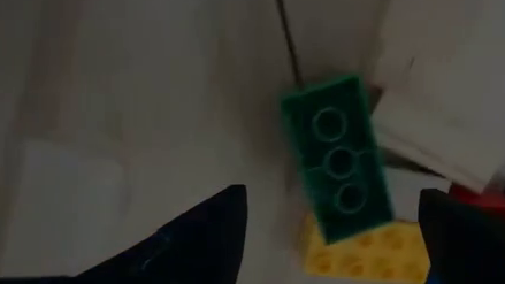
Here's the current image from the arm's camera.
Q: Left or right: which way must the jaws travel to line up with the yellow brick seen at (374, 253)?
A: right
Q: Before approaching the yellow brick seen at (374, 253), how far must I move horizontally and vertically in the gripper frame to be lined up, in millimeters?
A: right: 24, down: 60
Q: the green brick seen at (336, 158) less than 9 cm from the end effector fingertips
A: yes
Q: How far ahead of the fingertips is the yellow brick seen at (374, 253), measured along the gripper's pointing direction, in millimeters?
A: 52
